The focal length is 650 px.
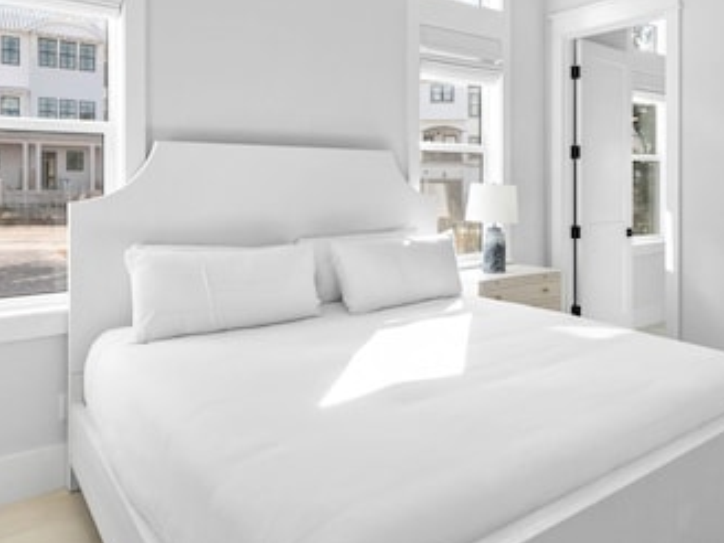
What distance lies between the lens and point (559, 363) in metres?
2.02

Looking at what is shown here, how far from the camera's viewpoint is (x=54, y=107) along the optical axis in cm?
278

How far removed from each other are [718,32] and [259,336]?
2894 millimetres

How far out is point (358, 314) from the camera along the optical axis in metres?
2.84

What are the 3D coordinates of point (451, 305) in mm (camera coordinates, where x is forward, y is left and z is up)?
(2970, -416, -147)

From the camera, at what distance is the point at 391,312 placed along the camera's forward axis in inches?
112

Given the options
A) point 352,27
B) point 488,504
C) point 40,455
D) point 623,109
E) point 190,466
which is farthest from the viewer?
point 623,109

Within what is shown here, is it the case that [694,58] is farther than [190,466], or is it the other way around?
[694,58]

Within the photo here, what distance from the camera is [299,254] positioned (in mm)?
2800

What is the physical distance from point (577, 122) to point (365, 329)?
2652 millimetres

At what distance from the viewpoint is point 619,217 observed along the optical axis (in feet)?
15.3

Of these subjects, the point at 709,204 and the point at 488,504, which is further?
the point at 709,204

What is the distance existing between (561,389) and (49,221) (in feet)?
7.23

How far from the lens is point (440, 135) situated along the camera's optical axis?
397 cm

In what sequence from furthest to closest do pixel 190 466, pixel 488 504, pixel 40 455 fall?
pixel 40 455, pixel 190 466, pixel 488 504

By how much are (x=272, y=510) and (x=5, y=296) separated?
2027 mm

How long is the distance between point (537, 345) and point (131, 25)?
209 cm

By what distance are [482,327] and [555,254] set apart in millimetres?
2156

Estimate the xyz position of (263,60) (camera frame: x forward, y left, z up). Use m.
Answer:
(3.10, 0.47, 1.02)

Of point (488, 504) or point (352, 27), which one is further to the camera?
point (352, 27)

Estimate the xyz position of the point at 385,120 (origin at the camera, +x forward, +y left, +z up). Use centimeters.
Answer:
(356, -14, 85)

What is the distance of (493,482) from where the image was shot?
4.28ft

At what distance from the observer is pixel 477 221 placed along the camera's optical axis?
3.88 metres
